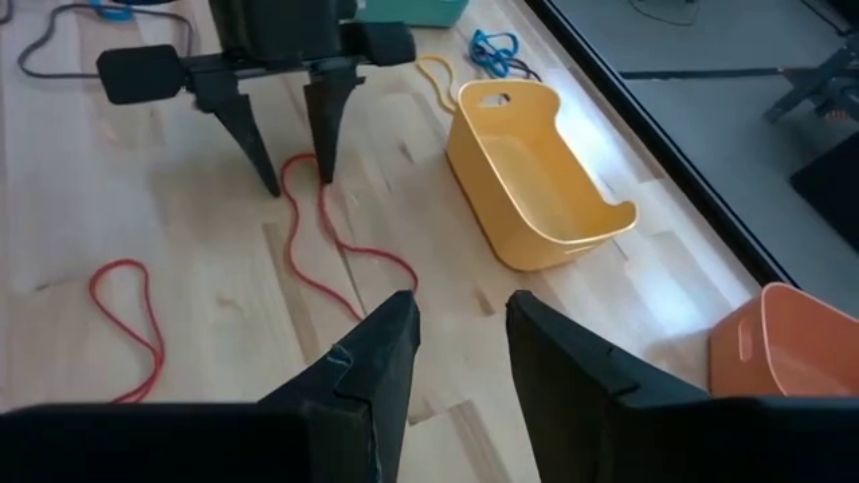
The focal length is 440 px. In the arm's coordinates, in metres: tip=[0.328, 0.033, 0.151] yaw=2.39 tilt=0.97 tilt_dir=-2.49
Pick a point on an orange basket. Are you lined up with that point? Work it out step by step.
Orange basket: pixel (785, 341)
Where the gripper would land if lowered vertically: (375, 430)
Error right in the picture ≈ 0.325 m
Error up in the picture ≈ 0.079 m
Picture right, in the arm's axes = (cos(yaw), sin(yaw)) = (cos(2.39), sin(2.39)) = (-0.731, 0.683)
Picture up, in the arm's axes = (-sin(yaw), cos(yaw)) = (-0.683, -0.731)
Move = error right * picture right + error up * picture up = 0.325 * (-0.731, 0.683) + 0.079 * (-0.683, -0.731) = (-0.292, 0.164) m
Goal = tip + move = (0.328, 0.033) + (-0.292, 0.164) = (0.036, 0.197) m
Length of the move = sqrt((-0.292)^2 + 0.164^2) = 0.335 m
Lined up (within 0.02 m)? 0.335 >= 0.02, so no
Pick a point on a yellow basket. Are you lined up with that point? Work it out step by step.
Yellow basket: pixel (544, 213)
Where the gripper would land if lowered vertically: (375, 430)
Error right in the picture ≈ 0.131 m
Error up in the picture ≈ 0.176 m
Picture right, in the arm's axes = (cos(yaw), sin(yaw)) = (cos(2.39), sin(2.39)) = (-0.731, 0.683)
Picture up, in the arm's axes = (-sin(yaw), cos(yaw)) = (-0.683, -0.731)
Move = error right * picture right + error up * picture up = 0.131 * (-0.731, 0.683) + 0.176 * (-0.683, -0.731) = (-0.216, -0.039) m
Goal = tip + move = (0.328, 0.033) + (-0.216, -0.039) = (0.112, -0.006) m
Length of the move = sqrt((-0.216)^2 + (-0.039)^2) = 0.219 m
Lined up (within 0.02 m)? 0.219 >= 0.02, so no
